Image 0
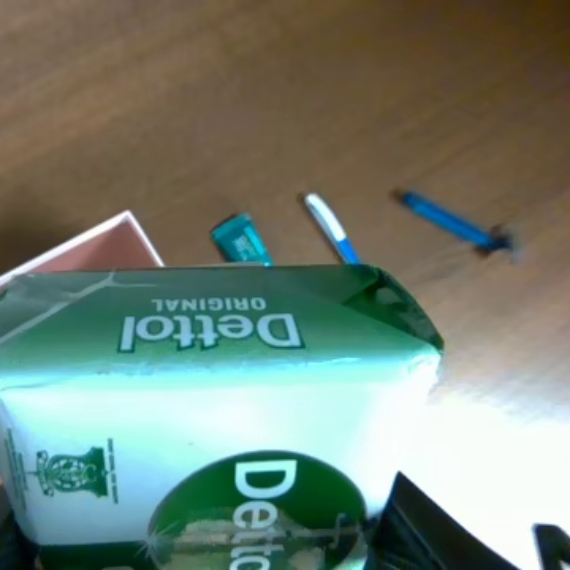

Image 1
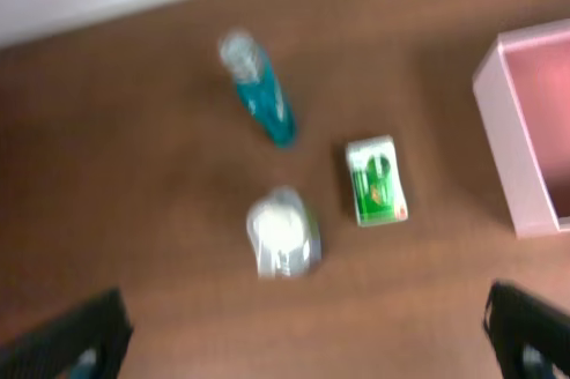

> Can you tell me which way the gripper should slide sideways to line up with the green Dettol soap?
right
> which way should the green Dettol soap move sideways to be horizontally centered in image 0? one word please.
right
